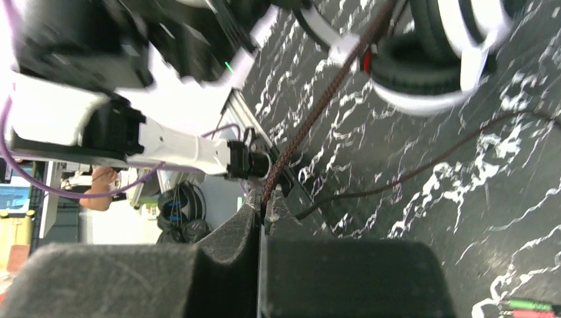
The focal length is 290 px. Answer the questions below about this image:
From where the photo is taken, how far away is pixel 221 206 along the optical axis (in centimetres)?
85.6

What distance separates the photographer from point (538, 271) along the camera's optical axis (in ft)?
0.996

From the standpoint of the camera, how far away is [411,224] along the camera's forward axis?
0.413 metres

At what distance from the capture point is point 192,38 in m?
0.165

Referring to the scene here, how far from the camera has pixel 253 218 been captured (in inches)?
3.96

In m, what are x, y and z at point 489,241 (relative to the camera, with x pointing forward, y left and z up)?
(0.339, -0.249, -0.095)

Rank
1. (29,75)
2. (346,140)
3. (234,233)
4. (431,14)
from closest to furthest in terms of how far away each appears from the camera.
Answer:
1. (234,233)
2. (29,75)
3. (431,14)
4. (346,140)

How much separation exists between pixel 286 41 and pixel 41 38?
1.958 ft

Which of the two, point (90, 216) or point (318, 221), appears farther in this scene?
point (90, 216)

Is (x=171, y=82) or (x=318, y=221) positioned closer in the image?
(x=318, y=221)

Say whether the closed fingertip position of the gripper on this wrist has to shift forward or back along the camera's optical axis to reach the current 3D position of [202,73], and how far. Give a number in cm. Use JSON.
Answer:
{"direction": "forward", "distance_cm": 4.0}

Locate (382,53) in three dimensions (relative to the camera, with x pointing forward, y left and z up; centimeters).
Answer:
(27.5, -9.8, 10.5)

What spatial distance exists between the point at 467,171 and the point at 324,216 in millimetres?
254

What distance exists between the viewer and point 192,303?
0.035 m

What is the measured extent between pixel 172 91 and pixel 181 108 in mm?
58

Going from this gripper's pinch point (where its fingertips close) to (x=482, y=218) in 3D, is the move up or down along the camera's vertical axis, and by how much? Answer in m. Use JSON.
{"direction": "down", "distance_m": 0.052}

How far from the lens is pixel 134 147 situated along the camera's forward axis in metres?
0.395

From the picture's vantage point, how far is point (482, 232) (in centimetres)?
34.5

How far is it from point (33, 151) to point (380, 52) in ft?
1.278

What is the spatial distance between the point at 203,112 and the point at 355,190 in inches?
22.42

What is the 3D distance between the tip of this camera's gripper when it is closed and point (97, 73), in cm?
13.7

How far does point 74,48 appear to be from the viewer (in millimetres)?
163

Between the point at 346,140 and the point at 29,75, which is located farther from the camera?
the point at 346,140

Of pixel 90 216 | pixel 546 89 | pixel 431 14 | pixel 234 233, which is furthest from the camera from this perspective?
pixel 90 216

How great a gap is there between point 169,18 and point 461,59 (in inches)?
9.48

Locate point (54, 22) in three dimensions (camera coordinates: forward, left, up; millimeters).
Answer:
(155, 123, 76)

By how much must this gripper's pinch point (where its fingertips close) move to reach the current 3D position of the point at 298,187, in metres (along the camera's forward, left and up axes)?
(0.460, -0.044, -0.037)
